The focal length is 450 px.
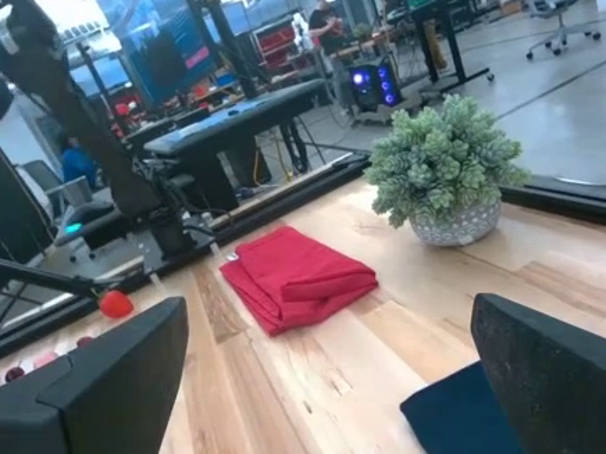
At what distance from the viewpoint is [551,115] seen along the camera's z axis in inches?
123.16

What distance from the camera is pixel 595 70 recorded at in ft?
11.87

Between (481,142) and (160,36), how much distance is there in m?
1.00

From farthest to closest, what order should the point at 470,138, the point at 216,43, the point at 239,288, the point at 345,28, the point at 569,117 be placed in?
1. the point at 345,28
2. the point at 569,117
3. the point at 216,43
4. the point at 239,288
5. the point at 470,138

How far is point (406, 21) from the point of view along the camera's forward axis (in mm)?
4253

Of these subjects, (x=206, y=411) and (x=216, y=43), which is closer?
(x=206, y=411)

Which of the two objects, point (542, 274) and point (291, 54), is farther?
point (291, 54)

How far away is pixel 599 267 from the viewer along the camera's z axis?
1.206 feet

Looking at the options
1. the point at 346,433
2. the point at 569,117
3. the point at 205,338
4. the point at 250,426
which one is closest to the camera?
the point at 346,433

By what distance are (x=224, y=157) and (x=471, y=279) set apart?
1.31m

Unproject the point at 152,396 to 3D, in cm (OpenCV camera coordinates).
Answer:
(-2.9, 3.2, 8.4)

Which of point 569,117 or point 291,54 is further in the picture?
point 291,54

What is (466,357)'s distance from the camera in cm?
33.5

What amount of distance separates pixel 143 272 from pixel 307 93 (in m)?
0.74

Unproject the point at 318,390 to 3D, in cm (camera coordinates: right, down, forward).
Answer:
(1.2, 13.1, 35.9)

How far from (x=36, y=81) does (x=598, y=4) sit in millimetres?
5634

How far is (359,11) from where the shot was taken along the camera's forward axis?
160.85 inches

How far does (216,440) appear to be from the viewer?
351 mm

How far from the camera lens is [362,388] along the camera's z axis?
34.5cm

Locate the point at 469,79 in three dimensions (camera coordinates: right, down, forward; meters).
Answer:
(1.564, -1.390, 4.323)

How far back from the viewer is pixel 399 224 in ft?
1.55

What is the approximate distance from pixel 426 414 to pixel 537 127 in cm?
322.4

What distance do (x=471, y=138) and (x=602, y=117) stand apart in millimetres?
2941
